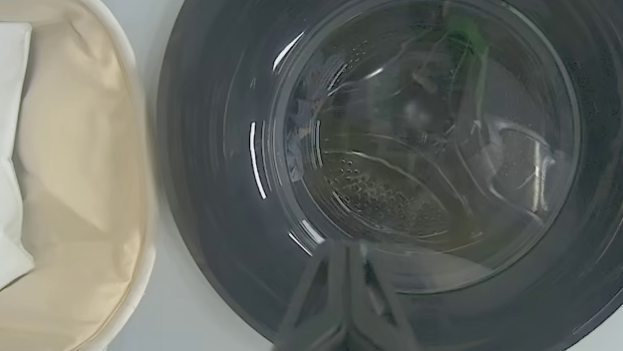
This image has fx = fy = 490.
please estimate depth for the spot at (249, 221)
No need to be exact. -> That's 0.50 metres.
1 metre: is the spot at (190, 332) farther than that from the camera? (Y/N) -> N
How far off is the spot at (368, 215) from whoever took this picture? No need to be exact. -> Estimated at 0.51 metres.
What distance is the spot at (513, 59) from the camera at? No need to be exact. -> The depth is 0.45 metres.
Would the spot at (466, 107) be more than 0.21 metres from the camera in this shot? (Y/N) -> Y
Which sits closer to the camera, the spot at (212, 303) or the spot at (581, 49), in this frame? -> Closer: the spot at (581, 49)
Judging from the image, how far is the spot at (368, 215) from the spot at (190, 332)? No need to be exact. -> I get 0.25 metres.
